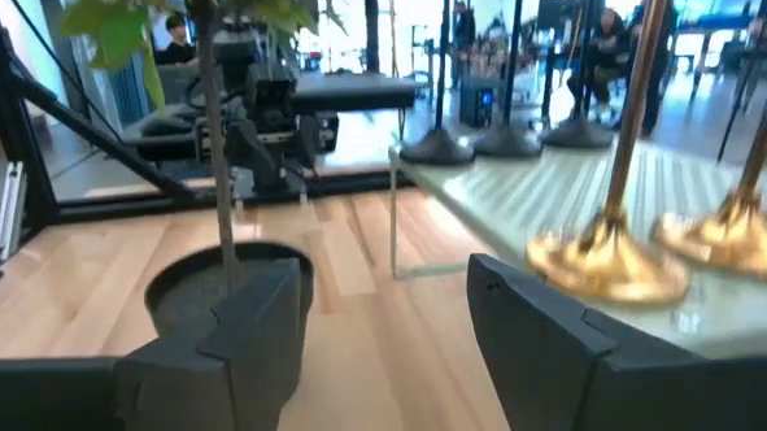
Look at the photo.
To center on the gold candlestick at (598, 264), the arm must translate right.
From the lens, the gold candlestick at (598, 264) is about 0.179 metres away.
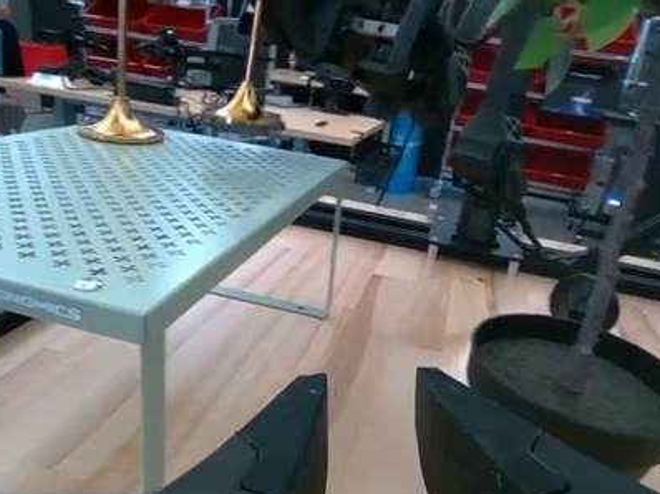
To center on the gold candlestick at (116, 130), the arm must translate left.
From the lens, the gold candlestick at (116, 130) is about 0.418 metres away.
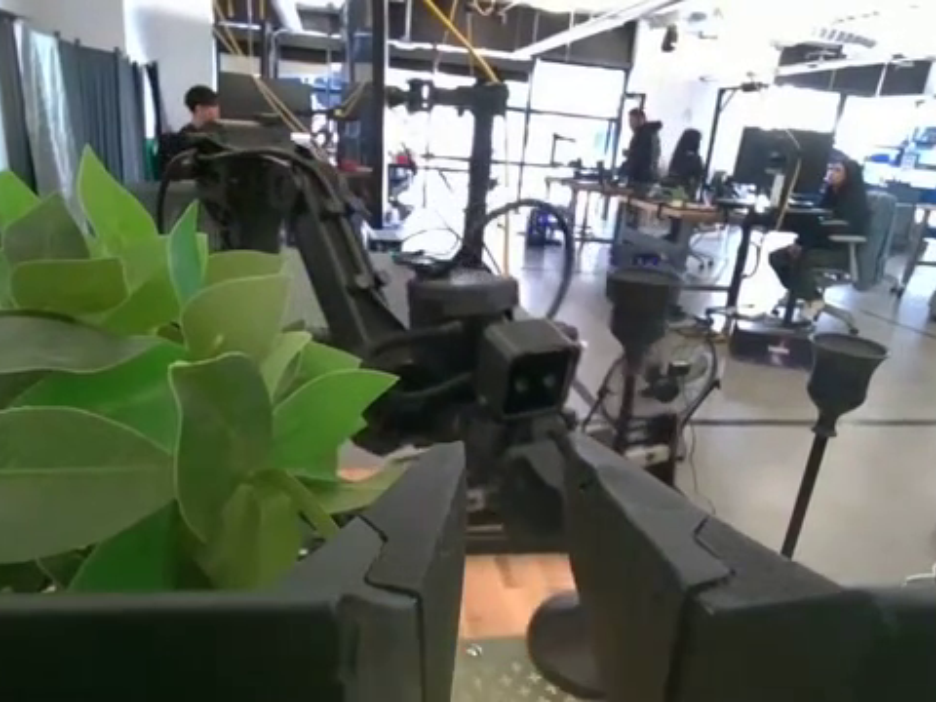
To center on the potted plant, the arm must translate left.
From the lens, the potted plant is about 0.104 metres away.
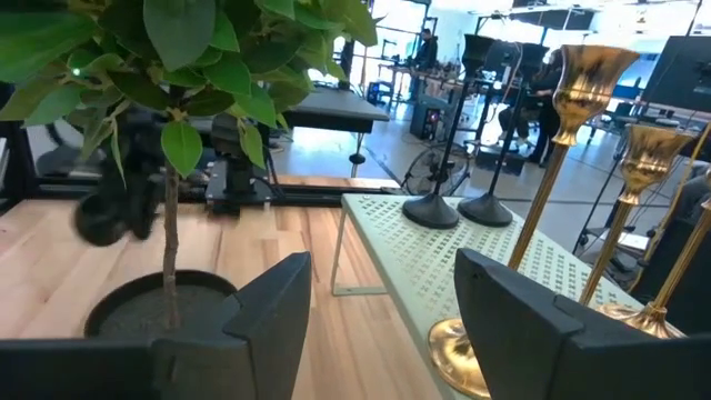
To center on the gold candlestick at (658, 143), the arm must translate right.
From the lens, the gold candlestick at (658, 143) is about 0.198 metres away.
